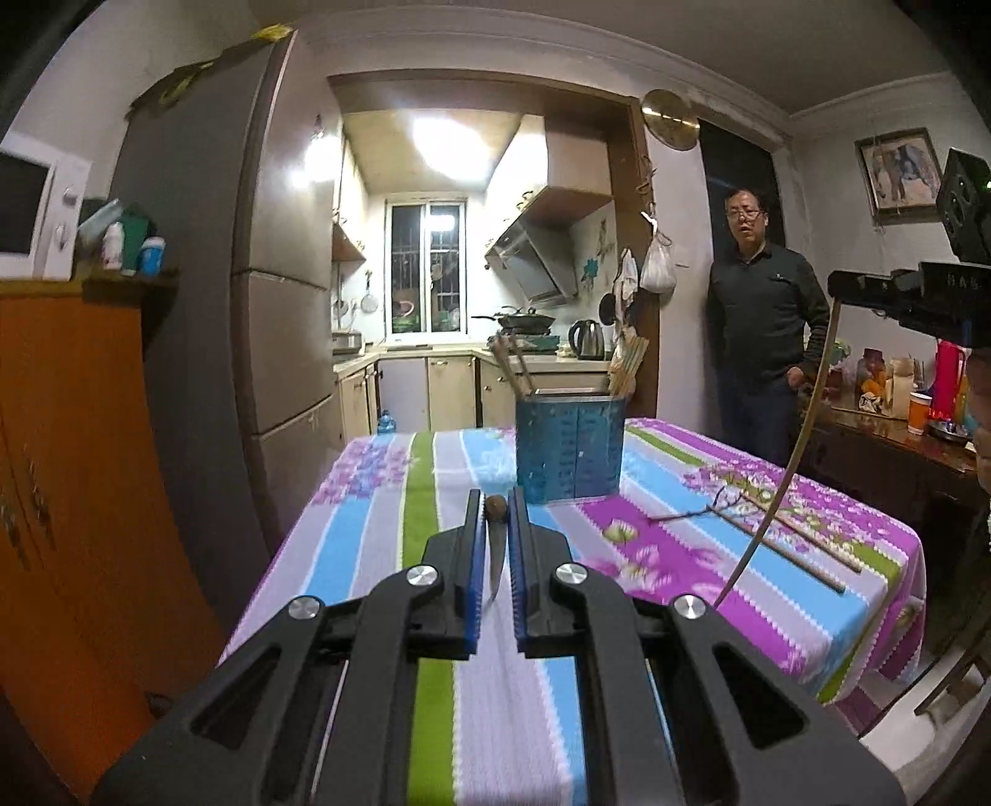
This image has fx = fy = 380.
1. A vertical line starts at the photo's centre and slides sideways. To reach a side edge without ever crossing the dark shirt at <762, 303>, which way should it slide, right or left?
Left.
2. To find the tall fridge at <239, 373> in a copy of this photo rotated 180 degrees, should you look on the right or left?
Right.
3. If the photo were flipped vertically, which side would the dark shirt at <762, 303> be on, left or right?
Right.
